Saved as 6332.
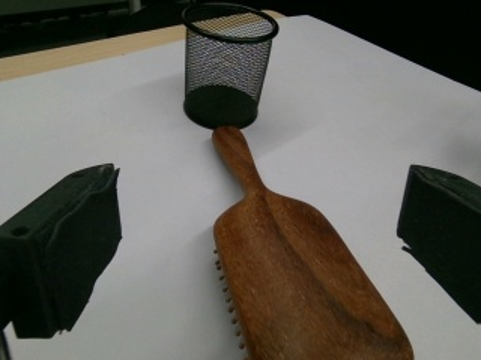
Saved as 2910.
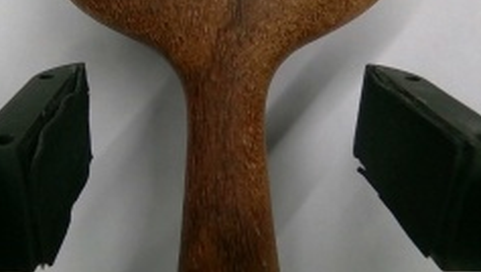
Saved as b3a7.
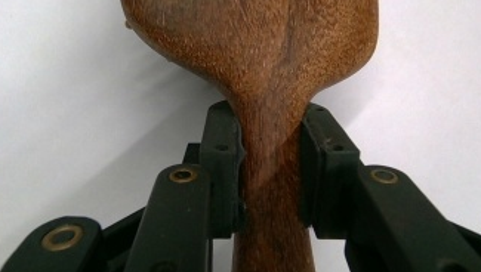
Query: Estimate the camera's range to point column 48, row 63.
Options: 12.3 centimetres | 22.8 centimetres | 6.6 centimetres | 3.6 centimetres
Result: 12.3 centimetres
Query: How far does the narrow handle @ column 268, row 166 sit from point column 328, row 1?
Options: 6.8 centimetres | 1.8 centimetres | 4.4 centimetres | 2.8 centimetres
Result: 4.4 centimetres
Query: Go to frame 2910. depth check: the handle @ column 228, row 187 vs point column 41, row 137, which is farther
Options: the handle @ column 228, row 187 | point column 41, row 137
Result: the handle @ column 228, row 187
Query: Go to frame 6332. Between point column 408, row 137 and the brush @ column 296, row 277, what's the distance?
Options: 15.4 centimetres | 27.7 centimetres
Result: 27.7 centimetres
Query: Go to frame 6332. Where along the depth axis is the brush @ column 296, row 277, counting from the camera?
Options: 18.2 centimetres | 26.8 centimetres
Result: 18.2 centimetres
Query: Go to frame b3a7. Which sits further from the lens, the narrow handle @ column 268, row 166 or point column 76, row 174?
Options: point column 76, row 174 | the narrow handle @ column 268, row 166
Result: point column 76, row 174
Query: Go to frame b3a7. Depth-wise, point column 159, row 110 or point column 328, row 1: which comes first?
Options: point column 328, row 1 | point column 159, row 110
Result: point column 328, row 1
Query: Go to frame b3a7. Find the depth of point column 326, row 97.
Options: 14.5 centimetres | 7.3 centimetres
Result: 14.5 centimetres
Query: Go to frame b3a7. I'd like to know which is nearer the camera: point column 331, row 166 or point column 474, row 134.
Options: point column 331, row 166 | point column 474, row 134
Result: point column 331, row 166
